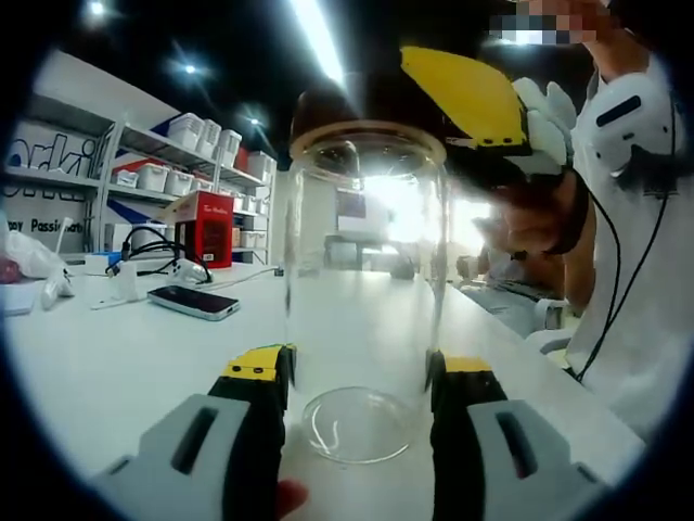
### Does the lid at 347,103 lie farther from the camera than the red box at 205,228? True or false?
False.

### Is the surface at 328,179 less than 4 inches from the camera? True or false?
True.

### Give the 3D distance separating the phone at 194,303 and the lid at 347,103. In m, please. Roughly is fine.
0.33

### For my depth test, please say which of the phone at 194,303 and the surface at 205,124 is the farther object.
surface at 205,124

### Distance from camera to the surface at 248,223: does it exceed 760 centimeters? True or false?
False.

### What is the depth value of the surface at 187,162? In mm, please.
2148

